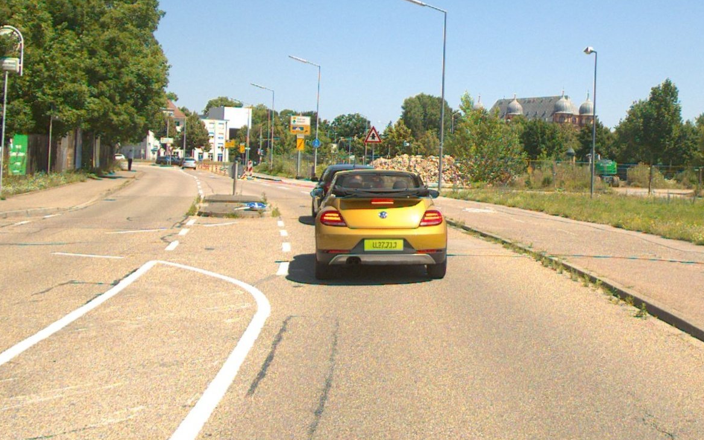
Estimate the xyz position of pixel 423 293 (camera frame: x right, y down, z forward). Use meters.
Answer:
(0.87, 0.86, 11.91)

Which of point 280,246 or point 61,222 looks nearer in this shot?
point 280,246

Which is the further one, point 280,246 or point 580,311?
point 280,246

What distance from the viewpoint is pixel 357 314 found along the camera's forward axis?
1040cm

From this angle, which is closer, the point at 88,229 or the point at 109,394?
the point at 109,394

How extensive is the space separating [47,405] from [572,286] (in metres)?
7.78

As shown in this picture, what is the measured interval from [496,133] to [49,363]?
204 feet

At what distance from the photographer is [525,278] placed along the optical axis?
532 inches

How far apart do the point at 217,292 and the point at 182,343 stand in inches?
137

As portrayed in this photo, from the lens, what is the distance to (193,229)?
72.2ft

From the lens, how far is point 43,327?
9475 mm

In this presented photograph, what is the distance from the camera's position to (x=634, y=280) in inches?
496

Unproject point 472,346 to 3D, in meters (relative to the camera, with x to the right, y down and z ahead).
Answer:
(1.04, 1.03, 8.39)

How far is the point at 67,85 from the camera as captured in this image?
4154 cm

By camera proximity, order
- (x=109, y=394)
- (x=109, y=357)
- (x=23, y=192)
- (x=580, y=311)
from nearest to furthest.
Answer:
(x=109, y=394), (x=109, y=357), (x=580, y=311), (x=23, y=192)

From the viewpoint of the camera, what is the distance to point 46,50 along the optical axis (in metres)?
42.3

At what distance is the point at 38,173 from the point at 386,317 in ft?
114

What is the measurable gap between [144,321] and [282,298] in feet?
7.04

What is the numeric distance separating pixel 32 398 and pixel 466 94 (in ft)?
208

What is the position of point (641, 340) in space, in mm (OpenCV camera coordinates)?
(2586, 1041, 8598)

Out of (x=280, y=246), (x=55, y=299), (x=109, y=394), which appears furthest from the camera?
(x=280, y=246)

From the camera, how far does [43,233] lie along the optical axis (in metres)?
20.4

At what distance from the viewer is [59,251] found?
17030 mm
